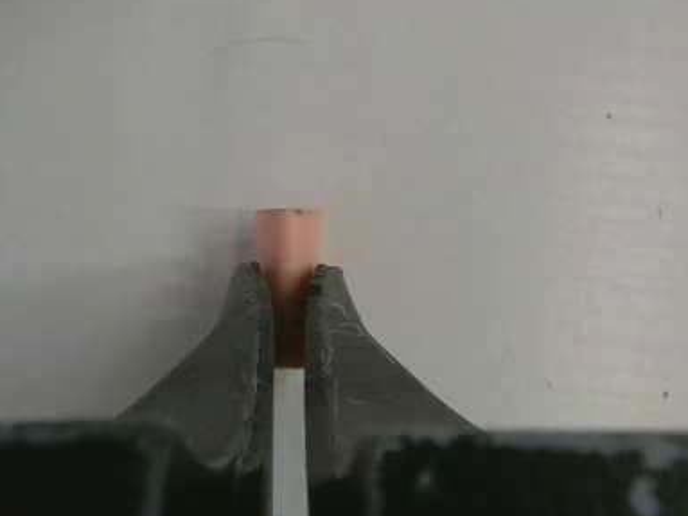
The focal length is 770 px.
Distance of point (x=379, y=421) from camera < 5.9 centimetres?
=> No
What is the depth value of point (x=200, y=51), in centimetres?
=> 16.6 centimetres
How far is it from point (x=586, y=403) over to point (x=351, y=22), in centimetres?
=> 9.4 centimetres
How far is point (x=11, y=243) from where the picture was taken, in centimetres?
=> 15.8 centimetres
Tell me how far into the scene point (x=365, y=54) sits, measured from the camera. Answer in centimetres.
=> 16.7 centimetres
